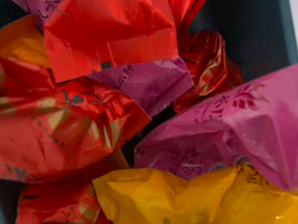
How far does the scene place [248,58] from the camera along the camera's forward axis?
0.13 meters

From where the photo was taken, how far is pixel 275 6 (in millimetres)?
99

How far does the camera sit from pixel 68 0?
0.07m

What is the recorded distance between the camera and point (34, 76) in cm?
8.0

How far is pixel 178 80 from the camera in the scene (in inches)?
4.01

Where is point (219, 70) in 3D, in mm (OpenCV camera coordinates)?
(36, -20, 118)

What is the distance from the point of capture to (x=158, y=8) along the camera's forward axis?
77mm

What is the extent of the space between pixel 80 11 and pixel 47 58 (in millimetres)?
21

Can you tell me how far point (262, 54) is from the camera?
4.74 inches

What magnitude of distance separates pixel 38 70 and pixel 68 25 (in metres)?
0.02

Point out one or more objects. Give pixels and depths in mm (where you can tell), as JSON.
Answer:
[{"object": "orange packet", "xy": [157, 215]}, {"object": "tea bags", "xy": [106, 30], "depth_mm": 78}]

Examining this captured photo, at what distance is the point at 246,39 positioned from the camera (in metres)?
0.12

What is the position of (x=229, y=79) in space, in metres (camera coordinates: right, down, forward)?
(0.044, -0.017, 0.126)
